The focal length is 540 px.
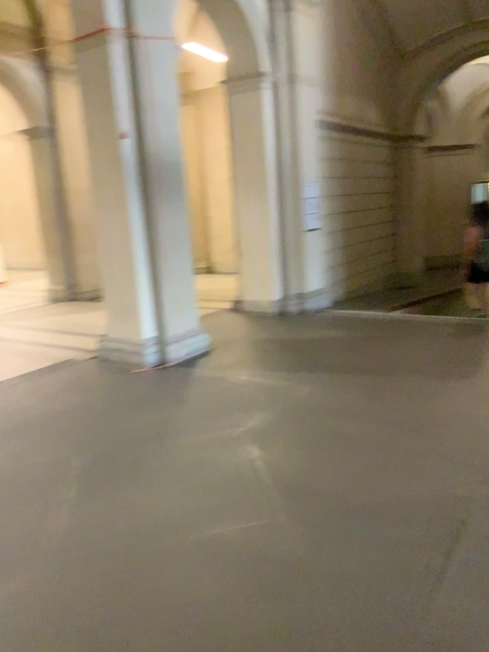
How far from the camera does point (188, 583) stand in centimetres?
231

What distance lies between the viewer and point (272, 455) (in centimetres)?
343

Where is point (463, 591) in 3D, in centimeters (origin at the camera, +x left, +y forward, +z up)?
(-87, 215, -108)

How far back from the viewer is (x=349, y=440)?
3.57 meters

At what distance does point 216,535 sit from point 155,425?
5.00ft

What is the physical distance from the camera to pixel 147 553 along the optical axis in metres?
2.54

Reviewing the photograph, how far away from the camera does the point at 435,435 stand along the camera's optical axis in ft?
11.7

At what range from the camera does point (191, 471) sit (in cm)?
331

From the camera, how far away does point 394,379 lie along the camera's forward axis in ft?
15.3

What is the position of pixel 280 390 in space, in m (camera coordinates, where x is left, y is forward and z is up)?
(-0.31, 4.61, -0.60)

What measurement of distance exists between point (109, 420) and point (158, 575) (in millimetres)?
1976

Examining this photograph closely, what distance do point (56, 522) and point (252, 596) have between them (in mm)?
1212

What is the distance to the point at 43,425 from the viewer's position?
4215 mm

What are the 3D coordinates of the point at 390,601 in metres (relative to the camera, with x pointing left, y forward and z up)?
(-0.57, 2.13, -1.11)

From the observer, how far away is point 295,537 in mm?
2572

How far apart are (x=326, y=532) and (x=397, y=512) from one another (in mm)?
398
